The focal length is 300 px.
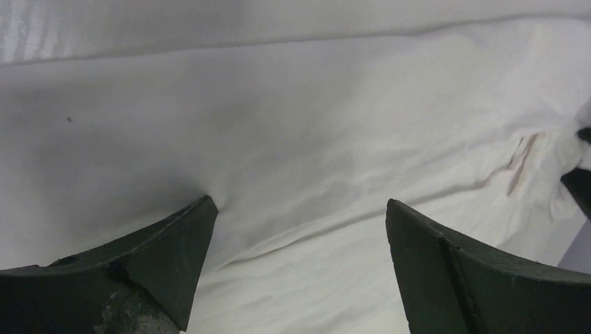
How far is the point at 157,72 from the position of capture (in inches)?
4.61

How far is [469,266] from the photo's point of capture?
76 millimetres

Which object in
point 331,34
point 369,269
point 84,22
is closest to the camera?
point 84,22

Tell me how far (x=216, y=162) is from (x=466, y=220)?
271mm

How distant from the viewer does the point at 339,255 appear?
0.223 metres

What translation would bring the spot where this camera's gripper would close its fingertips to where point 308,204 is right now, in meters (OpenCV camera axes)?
(0.006, 0.004, 0.037)

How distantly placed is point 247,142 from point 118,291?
91 millimetres

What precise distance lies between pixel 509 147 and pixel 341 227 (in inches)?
8.03

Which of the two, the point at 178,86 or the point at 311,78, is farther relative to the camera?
the point at 311,78

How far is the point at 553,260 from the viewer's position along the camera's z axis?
0.595 m

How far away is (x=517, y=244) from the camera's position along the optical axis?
433mm

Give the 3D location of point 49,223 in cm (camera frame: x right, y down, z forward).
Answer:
(-10.0, 2.1, 11.7)

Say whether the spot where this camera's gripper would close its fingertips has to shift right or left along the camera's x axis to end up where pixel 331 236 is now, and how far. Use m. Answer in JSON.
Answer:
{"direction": "right", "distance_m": 0.023}

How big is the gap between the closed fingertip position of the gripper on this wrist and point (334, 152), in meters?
0.047

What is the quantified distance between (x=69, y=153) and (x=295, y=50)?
4.08 inches

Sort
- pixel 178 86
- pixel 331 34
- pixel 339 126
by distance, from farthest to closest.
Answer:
pixel 339 126 → pixel 331 34 → pixel 178 86

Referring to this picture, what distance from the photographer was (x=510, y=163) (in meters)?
0.311

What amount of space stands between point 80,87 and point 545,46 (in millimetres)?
337

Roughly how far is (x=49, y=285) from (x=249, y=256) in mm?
132

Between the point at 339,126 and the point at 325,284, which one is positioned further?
the point at 325,284

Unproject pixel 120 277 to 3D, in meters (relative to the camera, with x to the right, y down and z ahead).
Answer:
(-0.043, 0.026, 0.071)

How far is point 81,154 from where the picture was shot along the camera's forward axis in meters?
0.115

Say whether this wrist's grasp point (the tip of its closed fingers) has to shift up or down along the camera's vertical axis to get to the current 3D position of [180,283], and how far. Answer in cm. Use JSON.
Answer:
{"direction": "down", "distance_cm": 2.3}

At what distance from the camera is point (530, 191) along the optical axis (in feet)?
1.212

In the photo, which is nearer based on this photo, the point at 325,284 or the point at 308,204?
the point at 308,204

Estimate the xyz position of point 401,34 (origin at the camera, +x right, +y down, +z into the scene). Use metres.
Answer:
(0.058, -0.078, 0.172)

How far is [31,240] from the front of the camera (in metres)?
0.117
